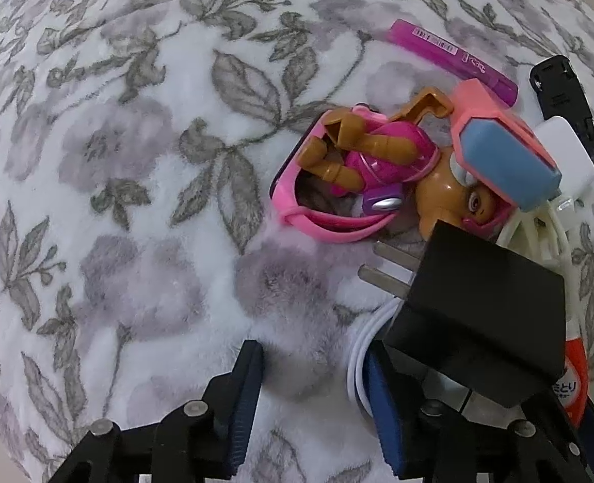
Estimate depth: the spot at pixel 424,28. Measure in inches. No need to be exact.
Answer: 6 inches
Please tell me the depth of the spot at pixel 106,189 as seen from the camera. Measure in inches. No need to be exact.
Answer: 5 inches
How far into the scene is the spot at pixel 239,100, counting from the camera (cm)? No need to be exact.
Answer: 13 centimeters
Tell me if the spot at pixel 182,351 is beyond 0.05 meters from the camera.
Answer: yes
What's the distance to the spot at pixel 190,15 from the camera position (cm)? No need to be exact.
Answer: 14 centimeters
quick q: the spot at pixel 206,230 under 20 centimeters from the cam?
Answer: yes
